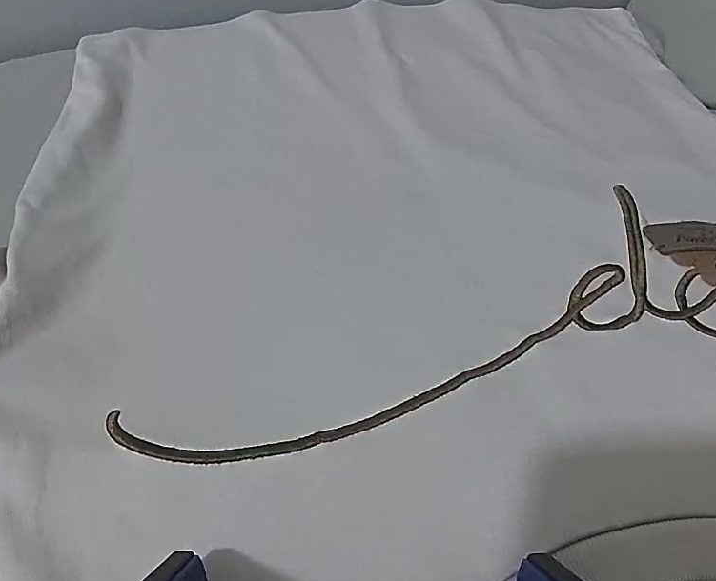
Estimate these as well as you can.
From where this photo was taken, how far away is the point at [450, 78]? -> 40.4 centimeters.
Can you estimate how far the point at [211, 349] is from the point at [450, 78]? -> 25.4 centimeters.
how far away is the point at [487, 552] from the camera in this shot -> 16.1 centimeters.
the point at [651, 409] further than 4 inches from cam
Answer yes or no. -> Yes.
